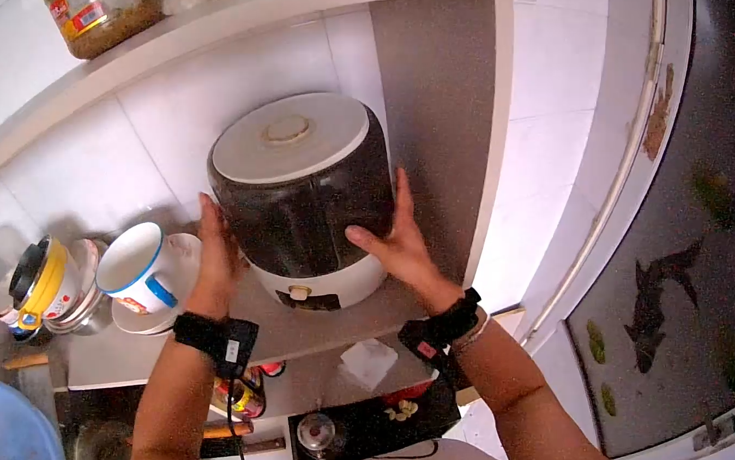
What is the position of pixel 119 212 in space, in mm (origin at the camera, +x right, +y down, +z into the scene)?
(-463, -40, 506)

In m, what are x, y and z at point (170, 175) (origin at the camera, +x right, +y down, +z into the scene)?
(-0.335, -0.101, 0.502)

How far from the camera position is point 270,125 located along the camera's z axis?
1.268 ft

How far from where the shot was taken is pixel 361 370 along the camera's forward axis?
68.5cm

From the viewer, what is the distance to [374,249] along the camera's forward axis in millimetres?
369

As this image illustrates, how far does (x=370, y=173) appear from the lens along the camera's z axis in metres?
0.394

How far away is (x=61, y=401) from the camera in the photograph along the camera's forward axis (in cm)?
39.0

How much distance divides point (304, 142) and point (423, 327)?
0.255m

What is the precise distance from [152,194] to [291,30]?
1.233 feet

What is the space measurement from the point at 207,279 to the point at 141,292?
157mm

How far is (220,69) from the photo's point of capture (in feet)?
1.401

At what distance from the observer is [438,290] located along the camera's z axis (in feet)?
1.240

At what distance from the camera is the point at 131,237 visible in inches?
16.92

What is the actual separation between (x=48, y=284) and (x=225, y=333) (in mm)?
347

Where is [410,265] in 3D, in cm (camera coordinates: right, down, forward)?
(5.0, 3.9, 37.7)

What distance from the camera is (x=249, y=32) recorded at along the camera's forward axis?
402 millimetres

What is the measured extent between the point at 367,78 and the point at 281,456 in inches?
30.83
